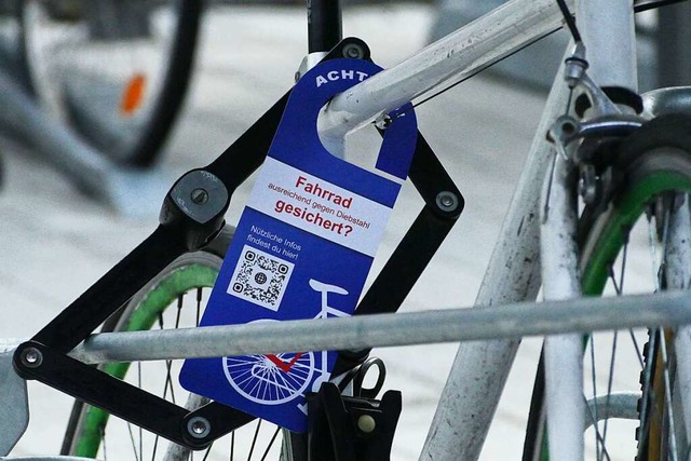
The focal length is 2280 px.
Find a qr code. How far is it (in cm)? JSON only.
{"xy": [260, 278], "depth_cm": 143.4}
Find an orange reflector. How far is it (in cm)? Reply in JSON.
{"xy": [133, 95], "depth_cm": 361.4}
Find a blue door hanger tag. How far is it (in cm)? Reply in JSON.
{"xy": [300, 251], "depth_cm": 143.5}
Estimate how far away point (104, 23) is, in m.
3.724
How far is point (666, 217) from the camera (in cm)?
125.4
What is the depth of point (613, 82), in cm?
129.1
